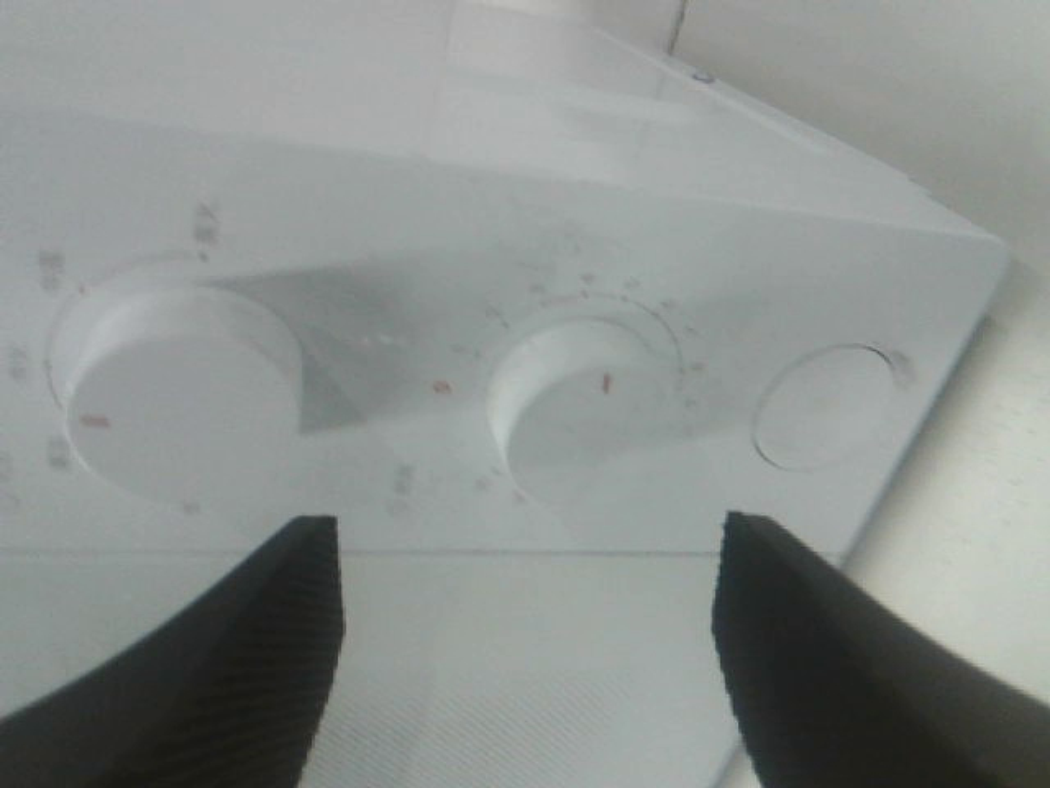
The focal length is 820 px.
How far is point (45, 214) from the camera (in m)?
0.133
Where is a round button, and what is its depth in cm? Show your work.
Position in the image: (181, 393)
Edge pixels: (179, 289), (179, 501)
Apparent size = 501 - 289 = 212 px
Real size ≈ 3.9 cm
Distance from the camera = focal length · real size / apparent size = 820 · 3.9 / 212 = 15.1 cm
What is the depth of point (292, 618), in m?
0.098
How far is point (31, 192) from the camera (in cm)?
13.1
